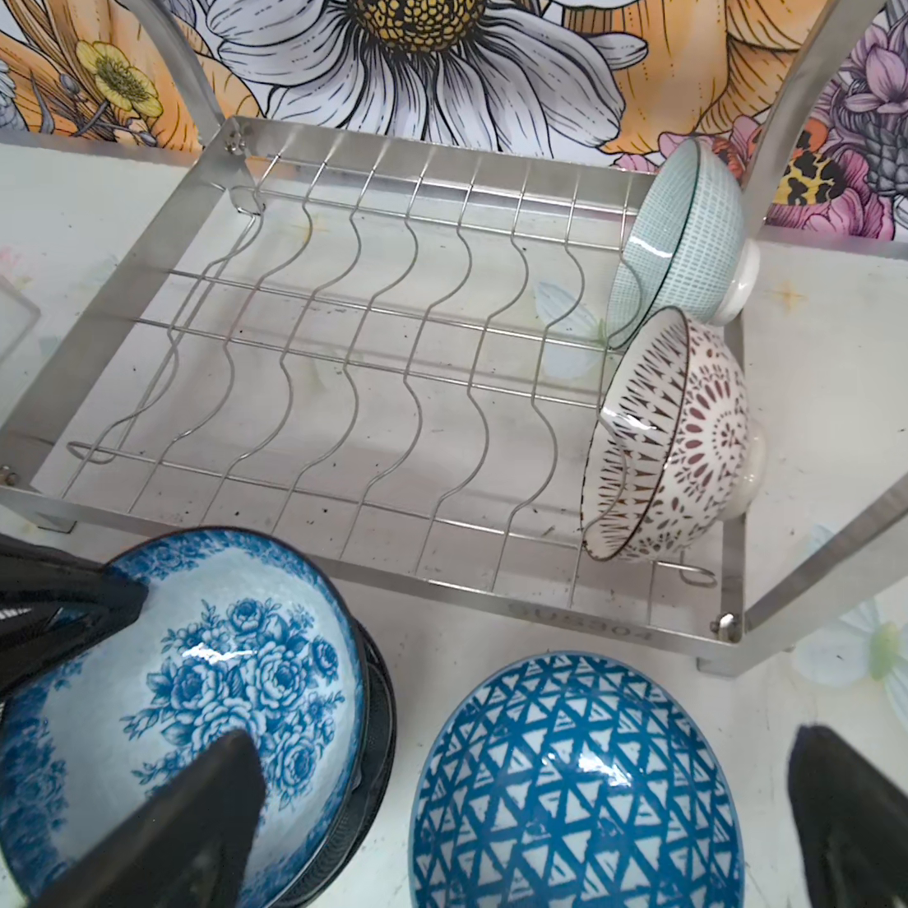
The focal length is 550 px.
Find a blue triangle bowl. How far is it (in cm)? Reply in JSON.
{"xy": [572, 783], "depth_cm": 24.2}
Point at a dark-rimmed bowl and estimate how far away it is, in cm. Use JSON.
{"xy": [382, 715], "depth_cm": 21.8}
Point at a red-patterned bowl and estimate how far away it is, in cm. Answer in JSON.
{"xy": [683, 433], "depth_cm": 20.3}
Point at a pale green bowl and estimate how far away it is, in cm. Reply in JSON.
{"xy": [683, 236], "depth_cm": 26.4}
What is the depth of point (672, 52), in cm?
38.3
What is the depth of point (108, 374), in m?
0.374
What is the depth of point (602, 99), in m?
0.417
